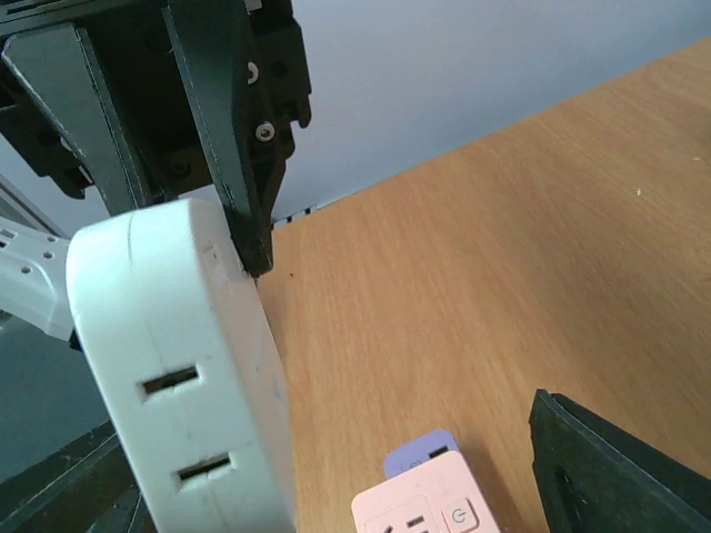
Prompt: Which statement about distance from the camera is true: the power button at (460, 516) is nearer or the plug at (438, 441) is nearer?
[A] the power button is nearer
[B] the plug is nearer
Response: A

Prompt: If the two objects were slid sideways until they lined up along the camera's line of sight, which would block the other from view, the plug or the power button at (460, 516)?
[A] the plug
[B] the power button
Response: B

